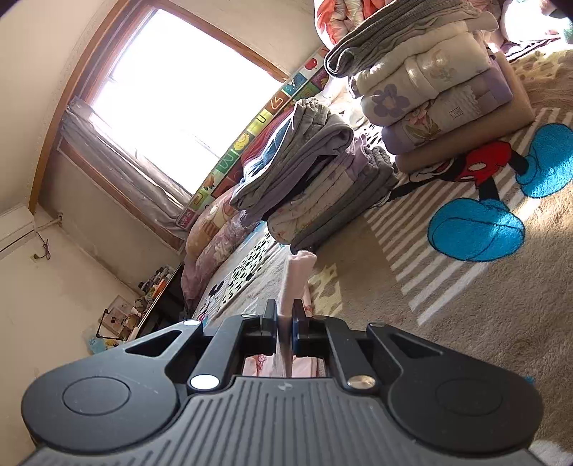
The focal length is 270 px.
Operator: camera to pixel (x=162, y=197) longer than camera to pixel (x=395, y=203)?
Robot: Yes.
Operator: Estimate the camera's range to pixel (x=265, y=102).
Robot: About 1.6 m.
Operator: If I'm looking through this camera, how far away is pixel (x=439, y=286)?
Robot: About 0.2 m.
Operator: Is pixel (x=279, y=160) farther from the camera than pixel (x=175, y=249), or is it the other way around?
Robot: Pixel (x=175, y=249).
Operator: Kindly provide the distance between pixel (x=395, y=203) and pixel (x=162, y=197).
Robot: About 1.7 m.
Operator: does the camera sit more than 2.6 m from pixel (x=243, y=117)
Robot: No.
